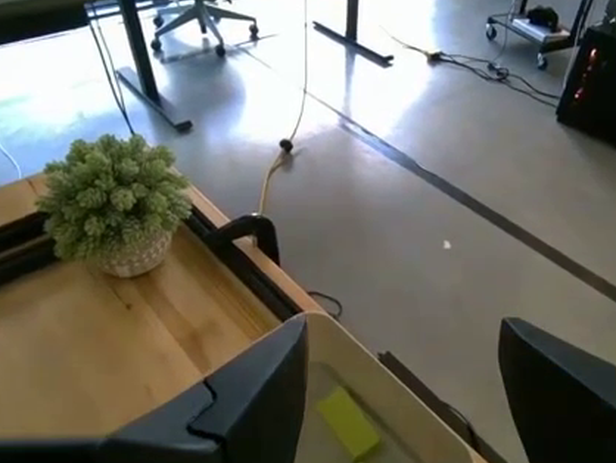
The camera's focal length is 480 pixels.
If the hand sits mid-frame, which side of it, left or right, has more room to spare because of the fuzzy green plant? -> Right
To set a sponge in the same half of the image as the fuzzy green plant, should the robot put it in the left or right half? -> Left
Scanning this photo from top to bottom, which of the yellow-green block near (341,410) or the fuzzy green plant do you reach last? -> The yellow-green block
